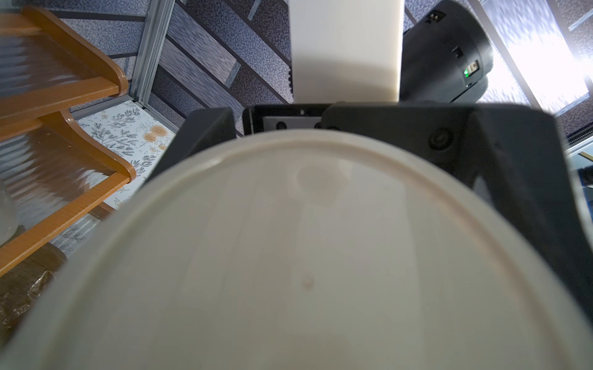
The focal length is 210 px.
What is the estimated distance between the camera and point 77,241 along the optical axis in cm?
37.2

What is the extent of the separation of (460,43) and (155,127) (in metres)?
0.728

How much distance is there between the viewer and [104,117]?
53.7 cm

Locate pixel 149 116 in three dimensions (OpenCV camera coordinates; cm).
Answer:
(-45.4, -19.1, 63.0)

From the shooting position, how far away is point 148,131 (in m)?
0.601

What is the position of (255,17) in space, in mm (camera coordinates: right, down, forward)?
(-110, -389, 518)

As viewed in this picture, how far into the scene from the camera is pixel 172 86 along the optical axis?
0.653 meters

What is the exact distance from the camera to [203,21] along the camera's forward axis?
542mm

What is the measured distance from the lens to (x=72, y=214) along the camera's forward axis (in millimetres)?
267

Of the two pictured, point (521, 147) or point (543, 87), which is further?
point (543, 87)

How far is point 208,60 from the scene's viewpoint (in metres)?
0.593

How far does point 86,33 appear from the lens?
0.433 metres

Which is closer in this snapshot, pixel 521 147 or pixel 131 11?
pixel 521 147

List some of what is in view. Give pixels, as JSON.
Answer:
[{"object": "lid", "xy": [304, 255]}]

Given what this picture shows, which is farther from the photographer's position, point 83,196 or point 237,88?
point 237,88

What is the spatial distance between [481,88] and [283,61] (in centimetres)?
51.5

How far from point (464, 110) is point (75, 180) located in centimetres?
43.4

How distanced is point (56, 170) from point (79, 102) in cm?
13.9
